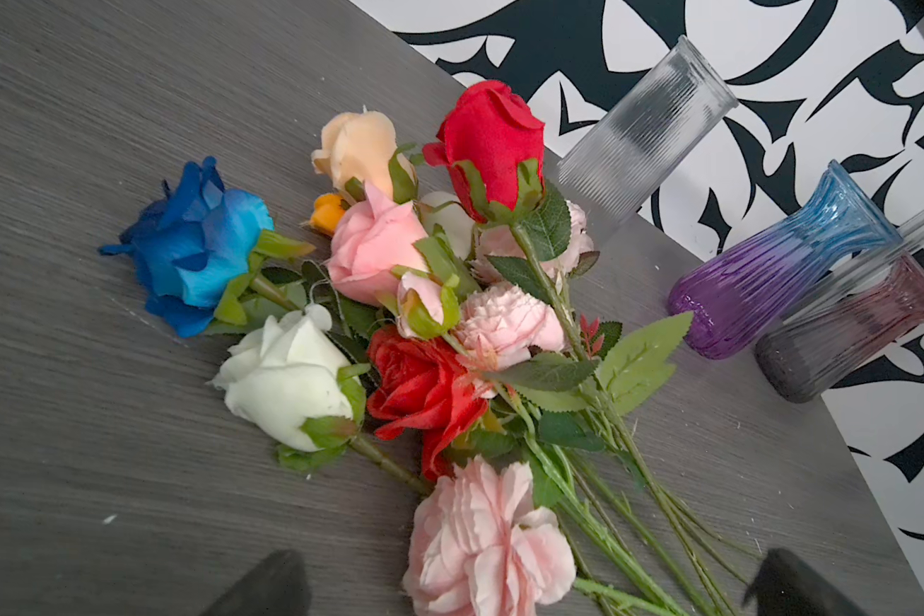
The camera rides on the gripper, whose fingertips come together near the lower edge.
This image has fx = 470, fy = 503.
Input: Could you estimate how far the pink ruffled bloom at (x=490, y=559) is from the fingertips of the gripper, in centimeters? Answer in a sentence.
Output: Measured at the fingertips, my distance to the pink ruffled bloom at (x=490, y=559) is 11.4 centimetres.
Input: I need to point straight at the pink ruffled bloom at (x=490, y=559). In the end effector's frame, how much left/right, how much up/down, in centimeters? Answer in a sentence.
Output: The in-plane displacement from the gripper axis to the pink ruffled bloom at (x=490, y=559) amounts to 1.3 centimetres to the left and 8.7 centimetres down.
